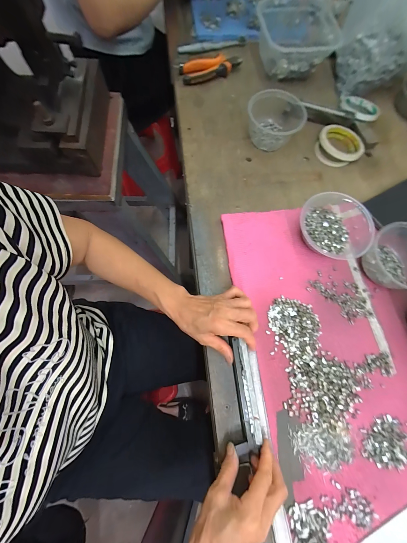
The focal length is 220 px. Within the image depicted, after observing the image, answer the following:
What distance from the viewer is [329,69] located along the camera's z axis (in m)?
0.538

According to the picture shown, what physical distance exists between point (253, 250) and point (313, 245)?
4.03 inches

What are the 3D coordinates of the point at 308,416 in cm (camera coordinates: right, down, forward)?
(15.8, 21.8, 33.2)

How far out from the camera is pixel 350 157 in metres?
0.473

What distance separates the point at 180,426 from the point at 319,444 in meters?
0.289

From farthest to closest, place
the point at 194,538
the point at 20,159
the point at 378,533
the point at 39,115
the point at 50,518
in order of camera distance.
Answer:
1. the point at 50,518
2. the point at 20,159
3. the point at 39,115
4. the point at 378,533
5. the point at 194,538

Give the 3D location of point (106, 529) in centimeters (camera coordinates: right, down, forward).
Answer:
(-35.7, 94.5, 80.8)

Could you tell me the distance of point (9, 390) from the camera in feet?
0.695

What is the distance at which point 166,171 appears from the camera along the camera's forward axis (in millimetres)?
1169

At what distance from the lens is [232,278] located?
0.396 meters

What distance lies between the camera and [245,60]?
21.15 inches

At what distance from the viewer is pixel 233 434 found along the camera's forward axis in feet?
1.093

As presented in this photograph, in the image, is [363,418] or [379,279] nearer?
[363,418]

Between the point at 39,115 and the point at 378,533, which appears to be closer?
the point at 378,533

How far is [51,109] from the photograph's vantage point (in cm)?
39.9

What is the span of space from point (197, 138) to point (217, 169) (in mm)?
96

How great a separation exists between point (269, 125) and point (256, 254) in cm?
30.3

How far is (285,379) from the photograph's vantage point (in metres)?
0.347

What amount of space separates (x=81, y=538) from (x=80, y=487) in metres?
0.243

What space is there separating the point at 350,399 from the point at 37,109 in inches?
26.93

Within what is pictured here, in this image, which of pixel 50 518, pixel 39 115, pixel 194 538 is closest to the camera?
pixel 194 538

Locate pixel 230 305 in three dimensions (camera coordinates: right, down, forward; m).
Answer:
(0.042, 0.053, 0.341)

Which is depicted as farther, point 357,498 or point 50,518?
point 50,518
